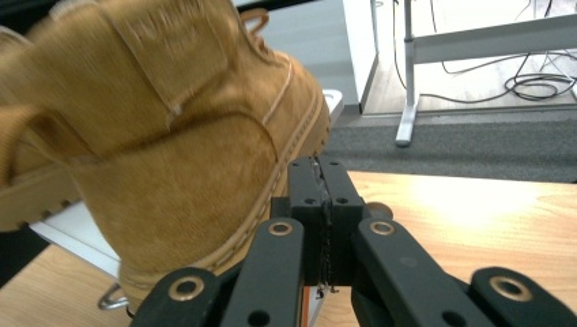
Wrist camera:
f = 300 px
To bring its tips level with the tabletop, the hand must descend 24 cm.
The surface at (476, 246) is 0 cm above the tabletop.
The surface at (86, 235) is 17 cm above the tabletop.
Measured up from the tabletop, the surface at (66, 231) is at 17 cm.
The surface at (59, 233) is 17 cm above the tabletop.
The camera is 31 cm above the tabletop.
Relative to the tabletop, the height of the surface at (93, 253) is 16 cm.
